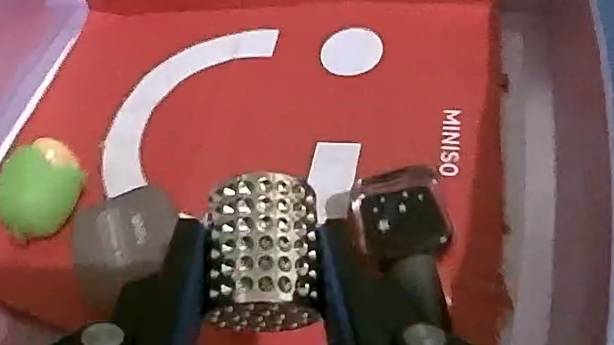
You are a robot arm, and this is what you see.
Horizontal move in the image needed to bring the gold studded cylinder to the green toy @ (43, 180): left.
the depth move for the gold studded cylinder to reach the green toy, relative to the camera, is farther
